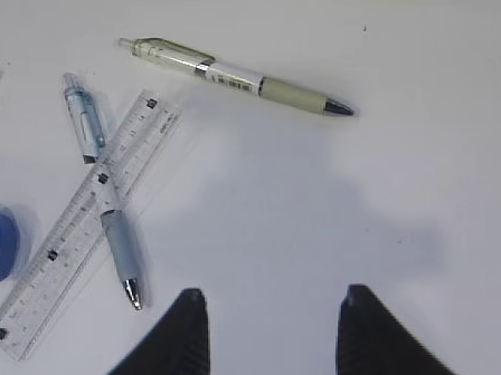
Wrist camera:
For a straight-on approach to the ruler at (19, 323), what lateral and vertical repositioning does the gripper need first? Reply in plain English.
Lining up the fingers on the ruler at (19, 323) means moving them 0.132 m left and 0.117 m down.
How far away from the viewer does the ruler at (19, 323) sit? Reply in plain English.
Relative to the camera, the ruler at (19, 323) sits at a depth of 0.299 m.
